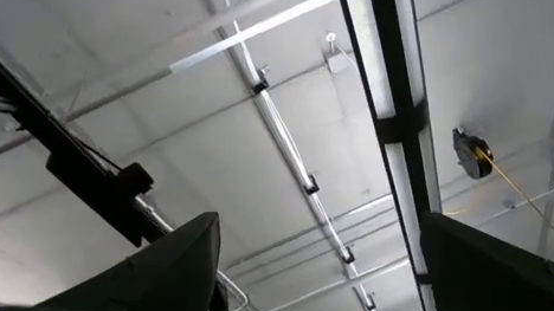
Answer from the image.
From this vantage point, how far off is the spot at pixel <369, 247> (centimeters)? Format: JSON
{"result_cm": 324.7}
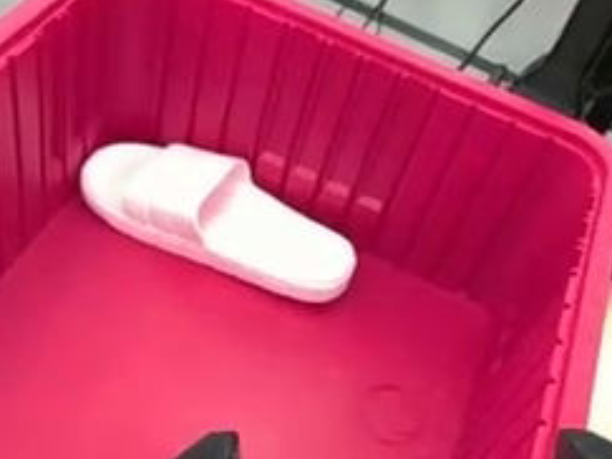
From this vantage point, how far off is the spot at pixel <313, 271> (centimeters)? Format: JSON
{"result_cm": 67.6}
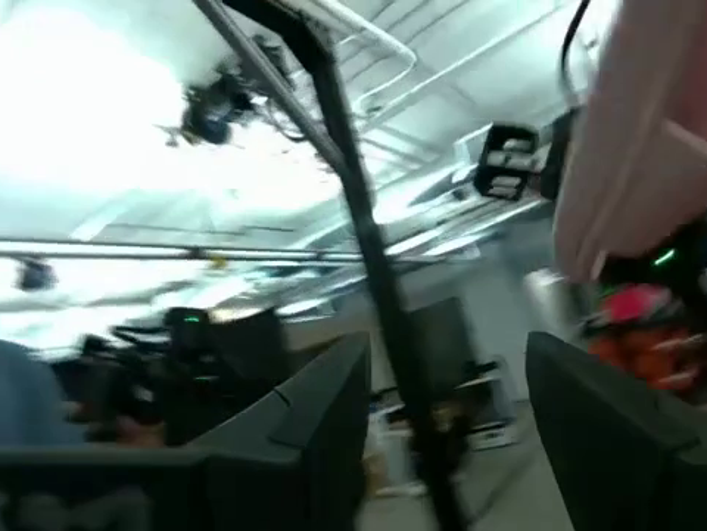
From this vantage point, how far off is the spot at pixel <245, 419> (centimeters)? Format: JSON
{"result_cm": 6.7}
